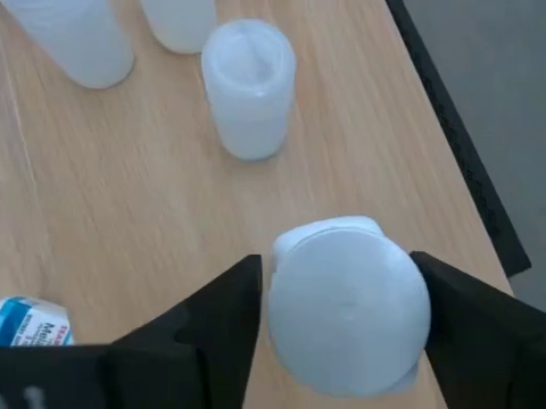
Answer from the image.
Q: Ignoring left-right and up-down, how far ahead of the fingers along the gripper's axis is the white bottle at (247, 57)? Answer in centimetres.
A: Roughly 3.5 centimetres
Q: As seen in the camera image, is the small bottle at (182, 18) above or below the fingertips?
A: Above
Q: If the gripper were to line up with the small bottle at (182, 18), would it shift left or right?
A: Left
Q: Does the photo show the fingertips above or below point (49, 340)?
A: Above
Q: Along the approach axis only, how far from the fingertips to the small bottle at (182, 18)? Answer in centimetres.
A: Roughly 8.6 centimetres
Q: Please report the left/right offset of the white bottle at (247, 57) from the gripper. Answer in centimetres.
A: 2.8 centimetres to the left
